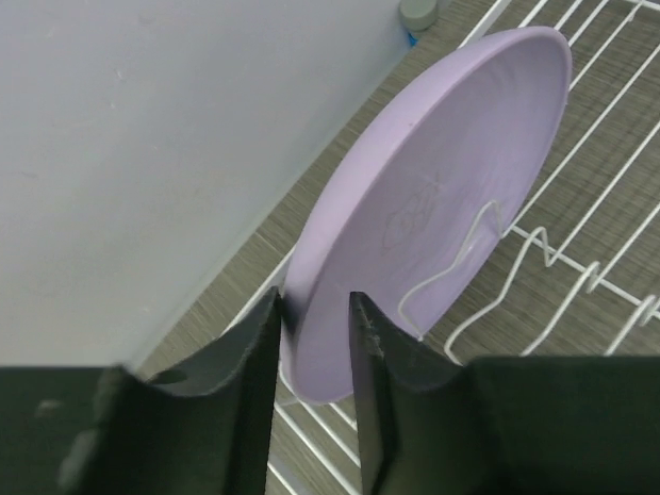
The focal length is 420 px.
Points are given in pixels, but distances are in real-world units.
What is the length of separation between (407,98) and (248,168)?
237 mm

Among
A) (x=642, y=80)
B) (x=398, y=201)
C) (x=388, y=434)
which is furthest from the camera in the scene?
(x=642, y=80)

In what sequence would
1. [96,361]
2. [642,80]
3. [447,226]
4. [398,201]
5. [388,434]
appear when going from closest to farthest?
1. [388,434]
2. [398,201]
3. [447,226]
4. [642,80]
5. [96,361]

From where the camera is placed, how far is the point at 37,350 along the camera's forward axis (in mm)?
310

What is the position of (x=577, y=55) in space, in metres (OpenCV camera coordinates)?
(0.185, -0.143, 0.310)

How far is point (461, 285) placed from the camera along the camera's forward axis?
0.280 metres

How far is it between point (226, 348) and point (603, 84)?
0.333m

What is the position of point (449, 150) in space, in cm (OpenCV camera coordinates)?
(5.5, -4.4, 19.1)

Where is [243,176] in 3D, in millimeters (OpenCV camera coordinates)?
(-73, -60, 352)

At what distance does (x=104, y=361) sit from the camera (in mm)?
367

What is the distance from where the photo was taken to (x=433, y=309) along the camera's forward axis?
27.5 centimetres

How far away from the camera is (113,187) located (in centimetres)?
27.3

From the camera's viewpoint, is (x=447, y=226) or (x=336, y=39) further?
(x=336, y=39)

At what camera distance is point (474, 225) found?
249 mm

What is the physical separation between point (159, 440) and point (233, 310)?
0.319 metres

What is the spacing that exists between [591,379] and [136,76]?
0.887ft

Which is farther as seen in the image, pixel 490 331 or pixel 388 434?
pixel 490 331

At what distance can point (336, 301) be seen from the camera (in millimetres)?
185

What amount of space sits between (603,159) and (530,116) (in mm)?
118

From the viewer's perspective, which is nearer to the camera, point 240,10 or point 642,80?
point 240,10

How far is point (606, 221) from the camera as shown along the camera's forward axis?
273 millimetres

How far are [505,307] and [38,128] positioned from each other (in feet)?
0.980

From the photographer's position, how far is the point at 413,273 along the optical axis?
237 mm
